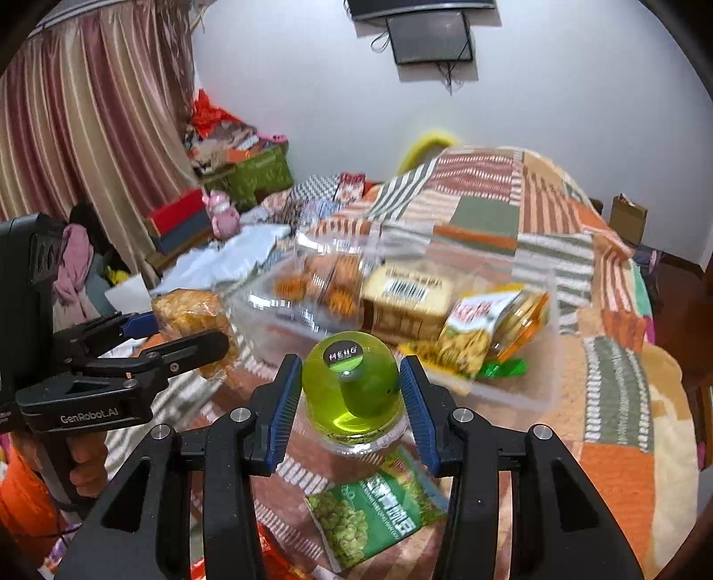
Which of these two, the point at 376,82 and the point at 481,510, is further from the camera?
the point at 376,82

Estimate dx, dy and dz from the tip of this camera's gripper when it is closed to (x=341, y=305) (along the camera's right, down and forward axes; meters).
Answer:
(-0.006, -0.030, 0.064)

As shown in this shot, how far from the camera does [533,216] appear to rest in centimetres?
36.9

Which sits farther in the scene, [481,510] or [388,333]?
[388,333]

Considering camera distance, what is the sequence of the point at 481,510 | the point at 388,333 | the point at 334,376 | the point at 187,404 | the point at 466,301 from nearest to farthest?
1. the point at 481,510
2. the point at 334,376
3. the point at 466,301
4. the point at 388,333
5. the point at 187,404

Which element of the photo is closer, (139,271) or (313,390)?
(313,390)

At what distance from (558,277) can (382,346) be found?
298 mm

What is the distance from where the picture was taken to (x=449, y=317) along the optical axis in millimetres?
180

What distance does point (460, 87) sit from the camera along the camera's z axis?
1.000 m

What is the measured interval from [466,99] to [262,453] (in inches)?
60.76

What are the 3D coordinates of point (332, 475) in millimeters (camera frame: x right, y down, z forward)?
(-12, 126, 164)

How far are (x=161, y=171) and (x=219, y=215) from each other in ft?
2.944

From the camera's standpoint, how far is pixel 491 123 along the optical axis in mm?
1060

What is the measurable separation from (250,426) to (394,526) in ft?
0.391

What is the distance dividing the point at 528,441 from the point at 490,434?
0.045ft

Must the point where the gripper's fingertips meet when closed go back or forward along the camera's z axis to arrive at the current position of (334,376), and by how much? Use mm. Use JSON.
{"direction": "back", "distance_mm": 25}

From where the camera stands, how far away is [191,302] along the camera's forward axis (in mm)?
150

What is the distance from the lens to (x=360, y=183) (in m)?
0.972

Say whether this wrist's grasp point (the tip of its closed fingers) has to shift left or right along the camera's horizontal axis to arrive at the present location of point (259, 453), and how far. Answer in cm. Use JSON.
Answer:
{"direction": "left", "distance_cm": 2.6}

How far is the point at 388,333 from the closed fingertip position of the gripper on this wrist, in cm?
9.0

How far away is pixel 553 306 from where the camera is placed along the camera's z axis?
162 millimetres

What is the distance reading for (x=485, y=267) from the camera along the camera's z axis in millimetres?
321

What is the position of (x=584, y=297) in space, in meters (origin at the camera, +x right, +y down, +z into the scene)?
(0.288, 0.002, 0.244)

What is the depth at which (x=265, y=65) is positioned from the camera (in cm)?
125.6

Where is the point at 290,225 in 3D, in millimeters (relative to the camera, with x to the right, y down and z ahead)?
(-224, -271, 1019)

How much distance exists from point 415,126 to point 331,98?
518 mm

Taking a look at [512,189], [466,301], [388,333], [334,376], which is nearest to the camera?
[334,376]
